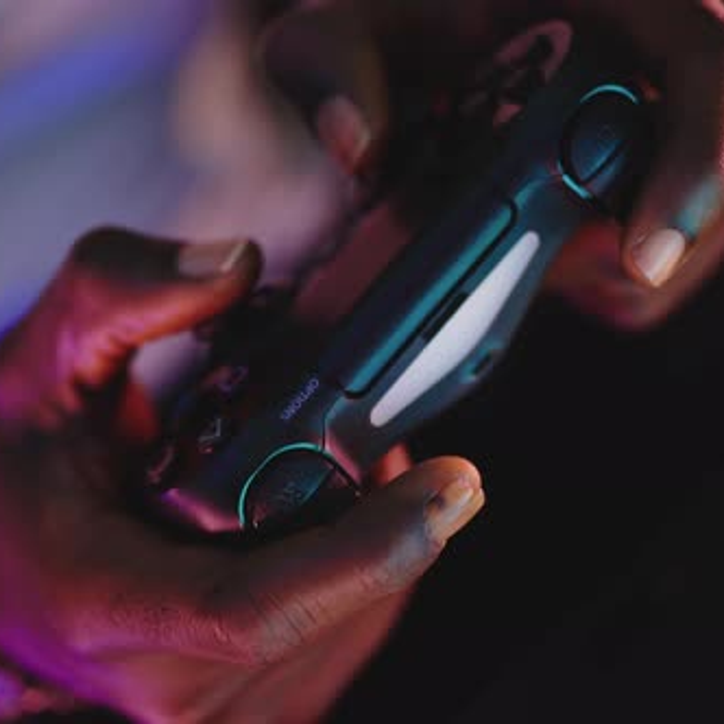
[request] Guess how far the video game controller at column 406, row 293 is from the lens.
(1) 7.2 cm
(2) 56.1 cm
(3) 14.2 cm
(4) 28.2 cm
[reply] (4)
